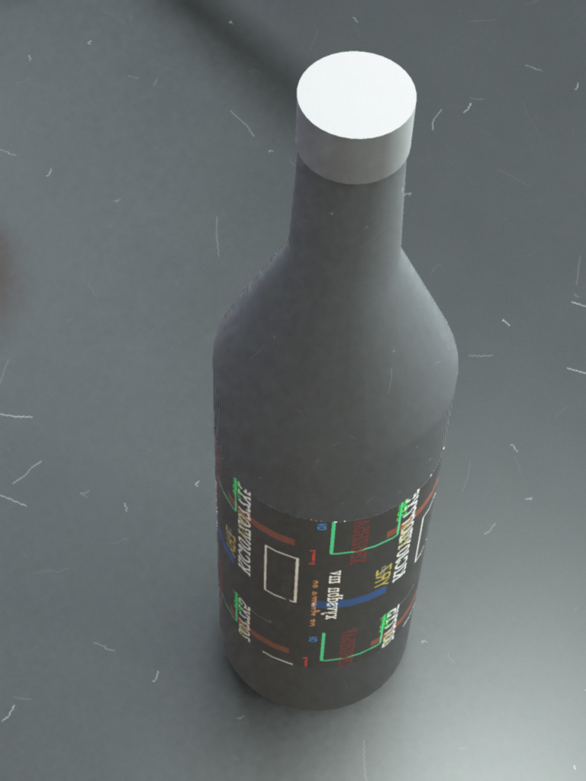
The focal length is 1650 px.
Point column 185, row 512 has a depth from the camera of 0.69 m.
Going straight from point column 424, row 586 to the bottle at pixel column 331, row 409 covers 0.21 m.
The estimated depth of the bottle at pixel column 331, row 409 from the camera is 0.48 m.
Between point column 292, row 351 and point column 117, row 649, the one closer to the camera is point column 292, row 351.
